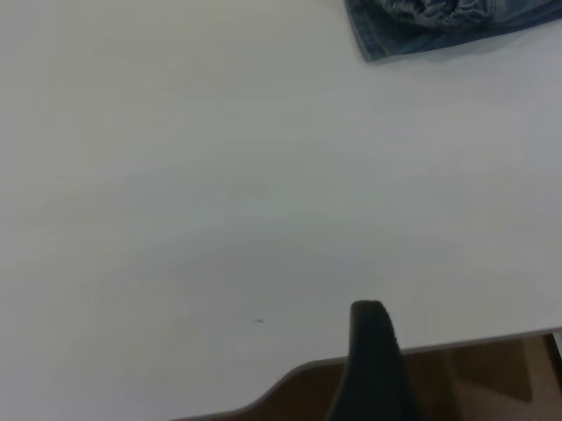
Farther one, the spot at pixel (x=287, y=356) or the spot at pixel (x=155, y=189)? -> The spot at pixel (x=155, y=189).
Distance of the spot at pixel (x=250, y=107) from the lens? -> 17.4 inches.
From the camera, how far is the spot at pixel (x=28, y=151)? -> 16.8 inches.
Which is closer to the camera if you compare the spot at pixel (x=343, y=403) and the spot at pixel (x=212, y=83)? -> The spot at pixel (x=343, y=403).
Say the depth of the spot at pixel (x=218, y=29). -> 19.2 inches.
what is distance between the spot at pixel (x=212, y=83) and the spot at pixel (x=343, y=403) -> 15.9 inches.
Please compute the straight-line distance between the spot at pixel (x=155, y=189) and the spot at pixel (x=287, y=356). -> 6.4 inches.
